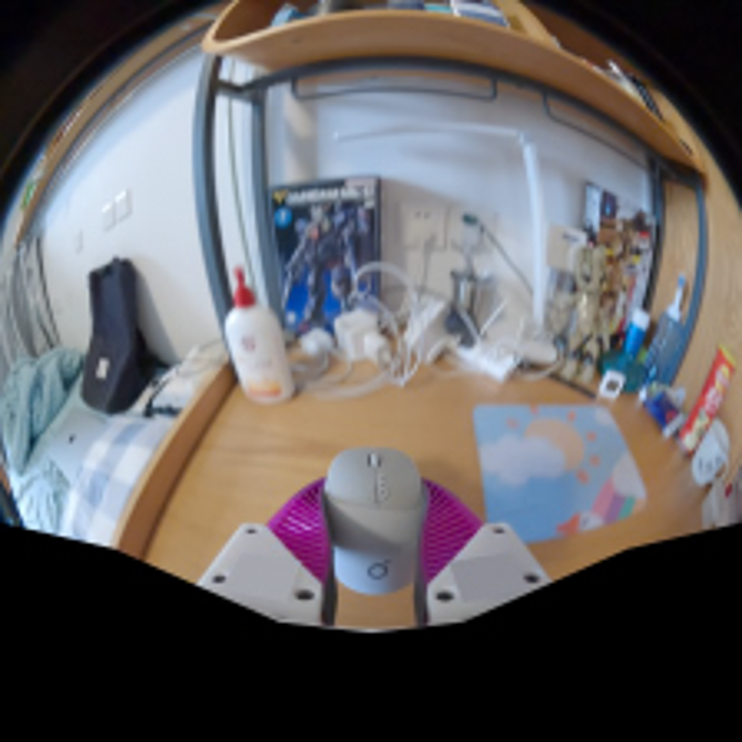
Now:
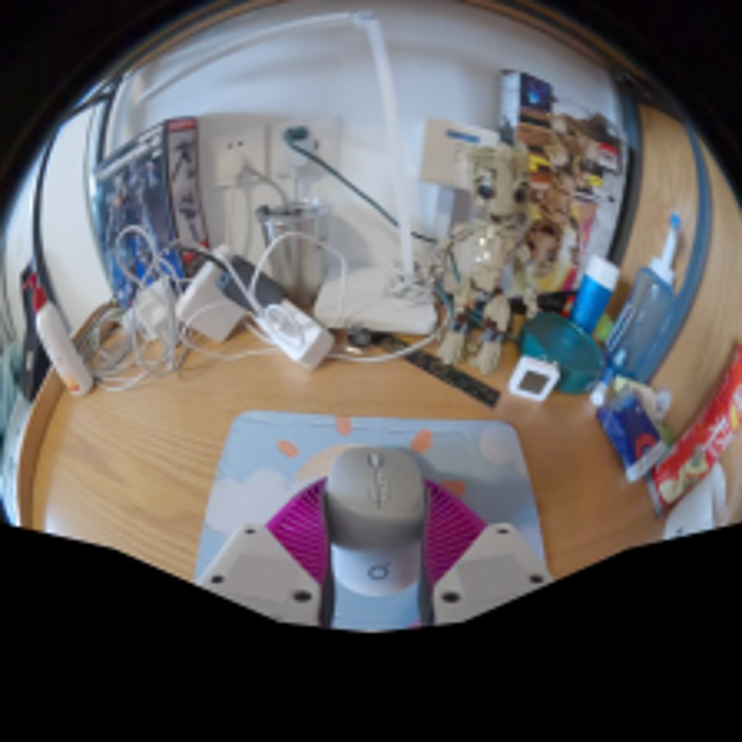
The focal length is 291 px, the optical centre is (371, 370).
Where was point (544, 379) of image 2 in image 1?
[617, 383]
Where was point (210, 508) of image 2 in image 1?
[482, 461]
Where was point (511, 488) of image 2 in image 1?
[614, 436]
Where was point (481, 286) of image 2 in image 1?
[583, 333]
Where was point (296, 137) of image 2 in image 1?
[469, 221]
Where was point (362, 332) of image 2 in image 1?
[526, 362]
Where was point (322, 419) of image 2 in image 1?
[523, 408]
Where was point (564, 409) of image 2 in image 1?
[628, 401]
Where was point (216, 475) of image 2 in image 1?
[478, 443]
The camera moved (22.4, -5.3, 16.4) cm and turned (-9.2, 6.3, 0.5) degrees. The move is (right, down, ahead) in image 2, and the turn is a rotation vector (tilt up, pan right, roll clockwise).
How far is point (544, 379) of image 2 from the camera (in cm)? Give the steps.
In image 1: (617, 383)
Lens distortion: too large to triangulate
Depth ≈ 25.3 cm
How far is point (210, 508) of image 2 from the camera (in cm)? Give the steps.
In image 1: (482, 461)
Lens distortion: too large to triangulate
Depth ≈ 18.1 cm
